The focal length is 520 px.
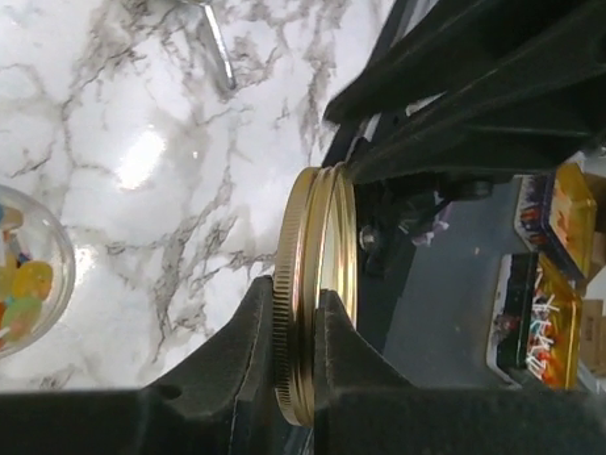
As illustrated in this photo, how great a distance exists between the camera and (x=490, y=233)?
71.8cm

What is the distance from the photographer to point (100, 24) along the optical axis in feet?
1.16

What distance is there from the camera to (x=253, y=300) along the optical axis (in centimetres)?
12.9

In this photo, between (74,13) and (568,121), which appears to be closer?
(568,121)

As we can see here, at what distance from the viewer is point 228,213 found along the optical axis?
0.41 metres

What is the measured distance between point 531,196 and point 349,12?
0.42 metres

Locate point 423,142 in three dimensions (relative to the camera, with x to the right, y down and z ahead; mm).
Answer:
(37, -26, 156)

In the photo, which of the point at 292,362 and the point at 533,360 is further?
the point at 533,360

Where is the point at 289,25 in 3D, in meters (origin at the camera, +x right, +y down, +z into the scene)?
(-0.012, -0.189, 0.483)

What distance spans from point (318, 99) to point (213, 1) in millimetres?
131

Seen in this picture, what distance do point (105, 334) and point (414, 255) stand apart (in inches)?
13.95

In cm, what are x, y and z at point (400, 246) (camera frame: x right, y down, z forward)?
(10.6, 2.1, 55.7)

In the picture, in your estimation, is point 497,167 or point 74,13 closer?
point 497,167

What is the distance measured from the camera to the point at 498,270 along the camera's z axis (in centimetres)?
72.1

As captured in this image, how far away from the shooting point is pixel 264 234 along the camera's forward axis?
43.3 cm

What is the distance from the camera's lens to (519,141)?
0.589ft

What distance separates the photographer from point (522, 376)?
0.65 metres

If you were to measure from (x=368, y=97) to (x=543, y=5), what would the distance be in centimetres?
5.7

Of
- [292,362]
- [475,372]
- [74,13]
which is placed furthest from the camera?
[475,372]

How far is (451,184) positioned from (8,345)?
36.6cm

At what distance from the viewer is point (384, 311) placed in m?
0.53

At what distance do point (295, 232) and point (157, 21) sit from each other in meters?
0.31

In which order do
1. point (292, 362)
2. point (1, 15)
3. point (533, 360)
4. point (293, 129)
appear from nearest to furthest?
point (292, 362)
point (1, 15)
point (293, 129)
point (533, 360)
